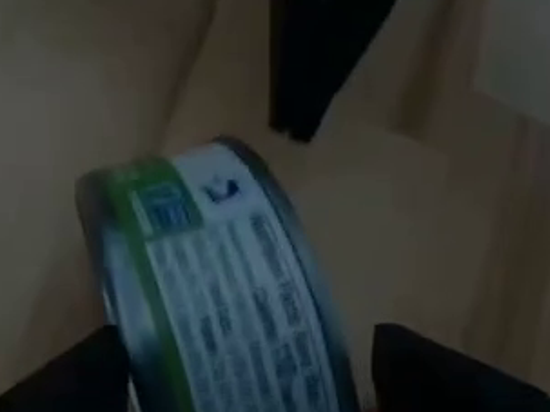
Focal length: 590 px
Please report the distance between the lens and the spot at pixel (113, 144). Looks like 17.8 centimetres.
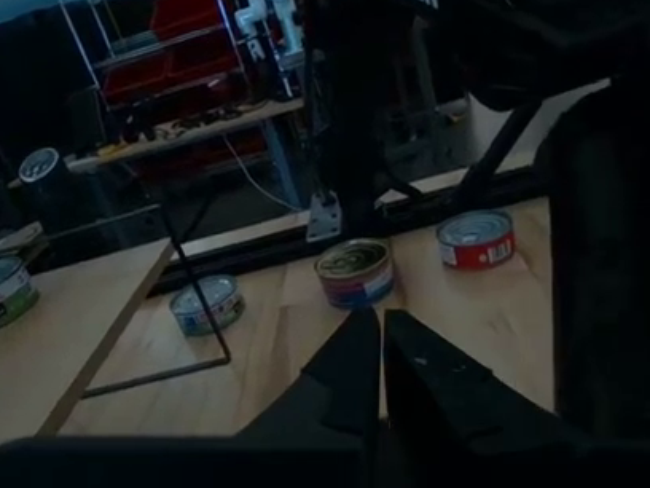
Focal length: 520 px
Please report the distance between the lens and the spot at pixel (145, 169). Looks like 352.3 centimetres.
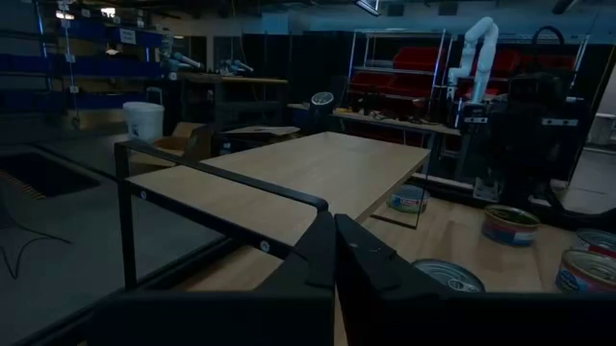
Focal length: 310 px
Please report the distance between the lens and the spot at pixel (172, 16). Looks like 438.7 centimetres.
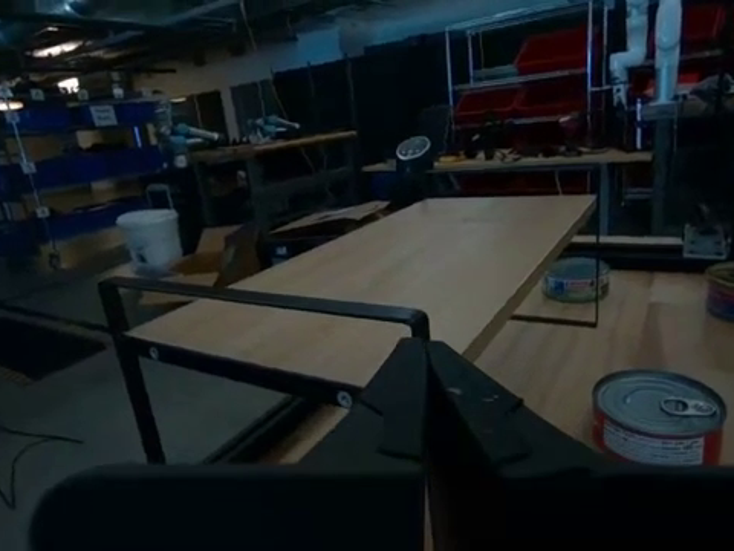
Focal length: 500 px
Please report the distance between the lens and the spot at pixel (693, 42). Looks like 262.4 centimetres.
